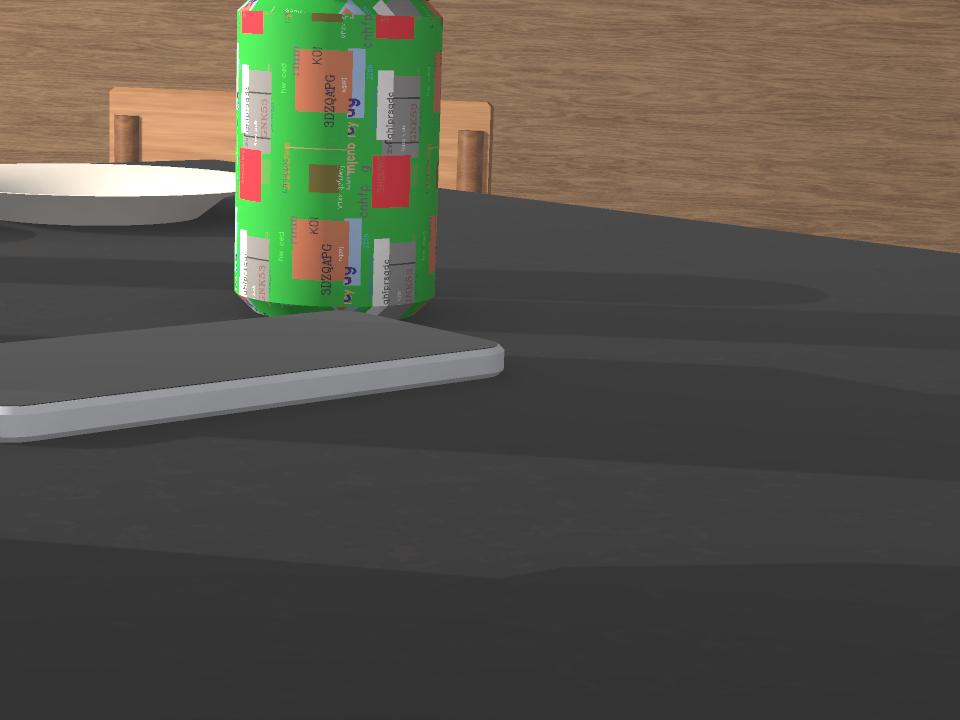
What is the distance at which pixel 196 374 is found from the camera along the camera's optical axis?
448 millimetres

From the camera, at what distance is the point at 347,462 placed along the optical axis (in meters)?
0.400

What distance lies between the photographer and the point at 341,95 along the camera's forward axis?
56.3 centimetres

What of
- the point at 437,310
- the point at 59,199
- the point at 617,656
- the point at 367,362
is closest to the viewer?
the point at 617,656

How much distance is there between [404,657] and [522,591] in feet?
0.130

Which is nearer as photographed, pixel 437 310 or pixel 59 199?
pixel 437 310

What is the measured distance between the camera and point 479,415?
452mm

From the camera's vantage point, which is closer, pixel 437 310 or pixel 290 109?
pixel 290 109

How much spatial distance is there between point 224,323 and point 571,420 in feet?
0.400

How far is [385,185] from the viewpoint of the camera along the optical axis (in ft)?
1.878

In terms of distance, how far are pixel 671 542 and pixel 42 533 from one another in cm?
11.6

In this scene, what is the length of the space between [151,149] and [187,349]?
5.187 ft

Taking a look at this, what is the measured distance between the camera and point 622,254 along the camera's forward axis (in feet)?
2.562

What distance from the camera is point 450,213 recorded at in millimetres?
922

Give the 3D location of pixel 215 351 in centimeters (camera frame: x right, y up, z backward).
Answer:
(-6.8, 0.2, -48.0)

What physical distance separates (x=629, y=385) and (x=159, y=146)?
5.211ft

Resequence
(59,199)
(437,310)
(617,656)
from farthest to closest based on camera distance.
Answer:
(59,199)
(437,310)
(617,656)

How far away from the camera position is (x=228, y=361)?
467mm

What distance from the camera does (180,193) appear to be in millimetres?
905

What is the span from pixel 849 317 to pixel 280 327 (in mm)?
212

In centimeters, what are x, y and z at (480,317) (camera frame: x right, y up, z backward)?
(0.0, 1.4, -60.2)

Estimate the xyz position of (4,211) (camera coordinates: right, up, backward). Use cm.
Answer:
(-20.9, 6.5, -81.6)
